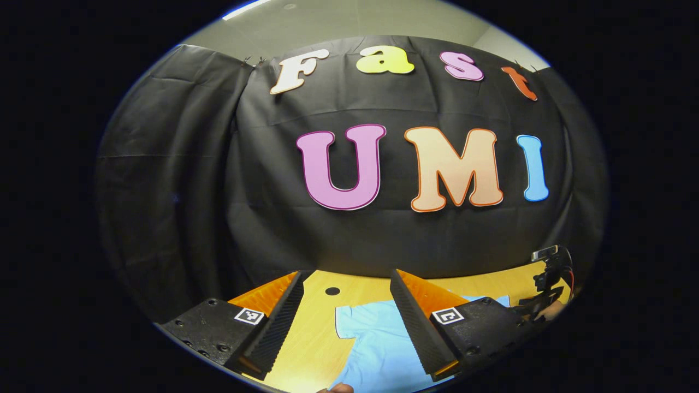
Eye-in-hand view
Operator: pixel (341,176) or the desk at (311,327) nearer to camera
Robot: desk at (311,327)
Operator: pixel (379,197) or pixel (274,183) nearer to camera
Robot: pixel (379,197)
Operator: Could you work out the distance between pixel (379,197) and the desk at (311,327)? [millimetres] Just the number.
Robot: 488
